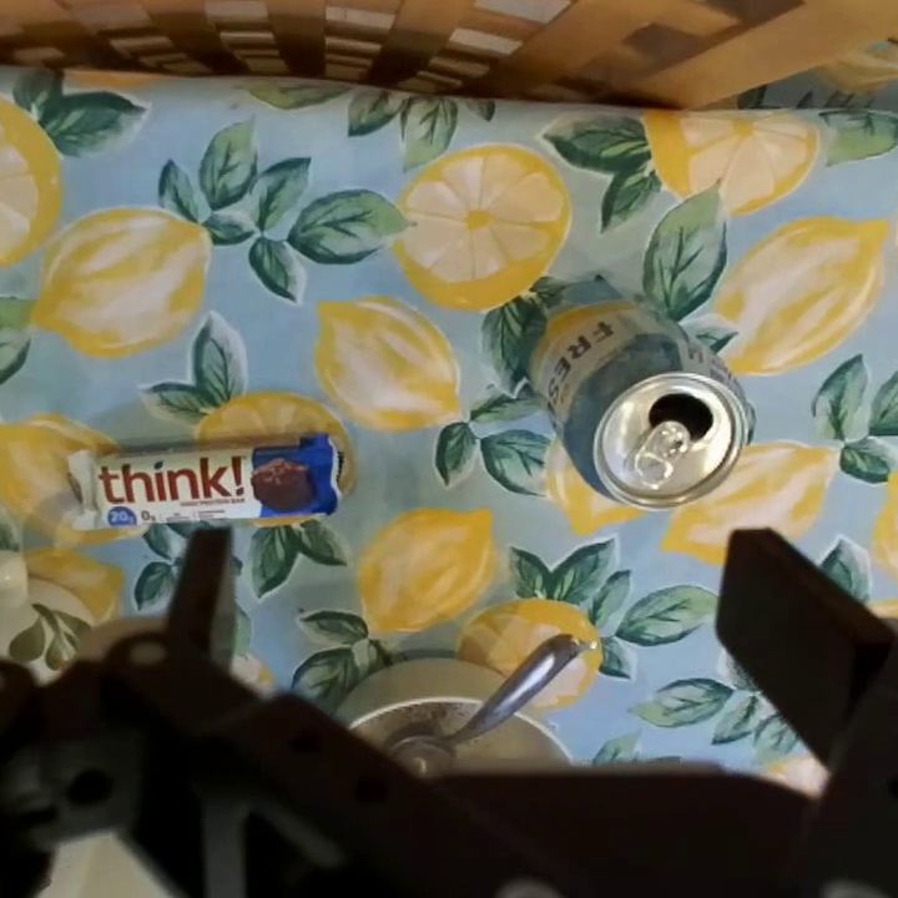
Distance of the wrapped bar from the lens?
=> 45.2 centimetres.
I'm about to grab the can. How wide is it?
=> 6.2 centimetres.
Quick question, how long is the can?
=> 9.4 centimetres.
Find the distance between the can and the camera.
=> 32.2 centimetres.
